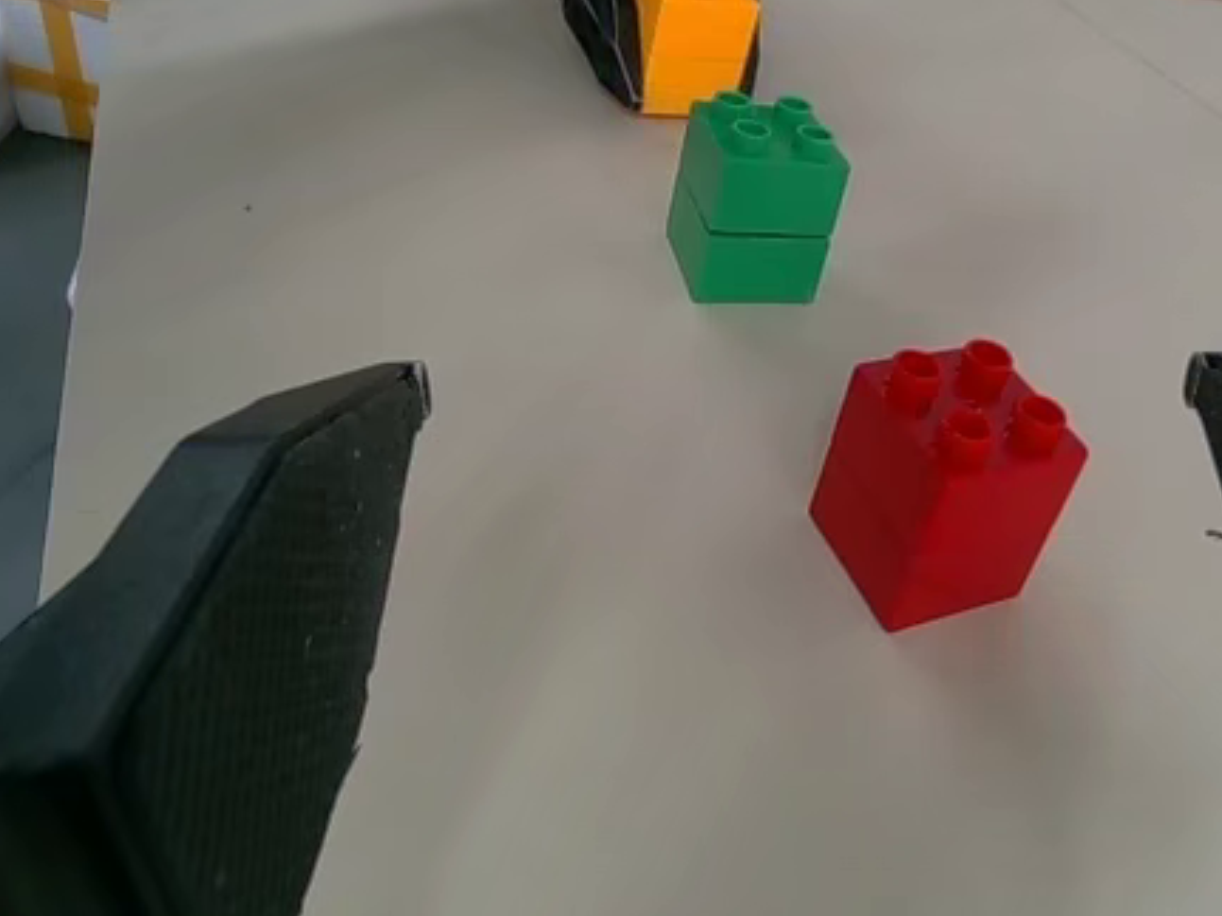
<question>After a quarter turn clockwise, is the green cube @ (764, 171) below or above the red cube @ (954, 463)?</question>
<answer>Above</answer>
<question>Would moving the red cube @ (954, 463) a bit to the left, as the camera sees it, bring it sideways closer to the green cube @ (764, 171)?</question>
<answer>Yes</answer>
